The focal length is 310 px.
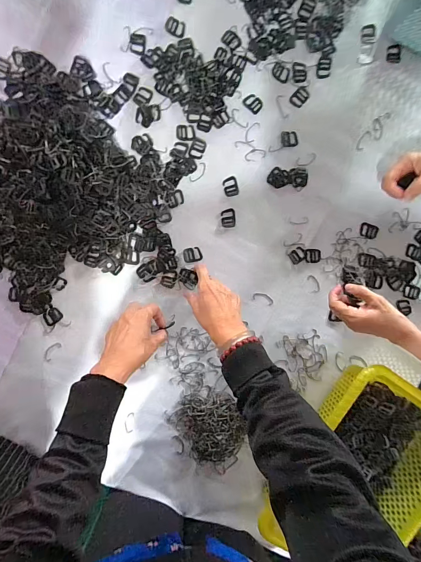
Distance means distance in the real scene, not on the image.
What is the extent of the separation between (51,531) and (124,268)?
36.4cm

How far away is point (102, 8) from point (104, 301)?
0.494m

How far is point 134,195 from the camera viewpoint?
522mm

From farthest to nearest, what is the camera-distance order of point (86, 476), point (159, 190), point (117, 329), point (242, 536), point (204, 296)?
point (242, 536) > point (159, 190) > point (204, 296) > point (117, 329) > point (86, 476)

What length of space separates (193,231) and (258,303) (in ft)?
0.586

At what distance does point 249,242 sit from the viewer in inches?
22.21

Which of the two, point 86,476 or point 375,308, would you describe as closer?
point 86,476

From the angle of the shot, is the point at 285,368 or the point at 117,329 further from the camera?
the point at 285,368

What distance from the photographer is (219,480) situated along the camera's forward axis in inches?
23.66

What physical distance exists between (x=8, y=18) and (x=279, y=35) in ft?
1.480

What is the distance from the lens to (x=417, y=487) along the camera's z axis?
0.586 meters

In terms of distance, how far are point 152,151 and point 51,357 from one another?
40.7 cm

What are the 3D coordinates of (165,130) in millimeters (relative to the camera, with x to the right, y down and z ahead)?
(-78, -261, 534)

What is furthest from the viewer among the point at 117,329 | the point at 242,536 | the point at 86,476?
the point at 242,536

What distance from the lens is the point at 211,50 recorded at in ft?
1.723

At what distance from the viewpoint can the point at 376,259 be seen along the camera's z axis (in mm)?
580

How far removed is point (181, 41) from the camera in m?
0.518

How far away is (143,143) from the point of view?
1.744ft

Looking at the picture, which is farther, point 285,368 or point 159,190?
point 285,368

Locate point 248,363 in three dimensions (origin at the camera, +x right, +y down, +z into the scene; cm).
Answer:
(5.1, 11.3, 42.2)

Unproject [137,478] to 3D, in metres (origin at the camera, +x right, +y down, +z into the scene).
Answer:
(-0.141, 0.381, 0.594)

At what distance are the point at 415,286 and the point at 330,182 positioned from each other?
26.2 cm

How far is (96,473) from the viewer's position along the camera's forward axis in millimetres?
349
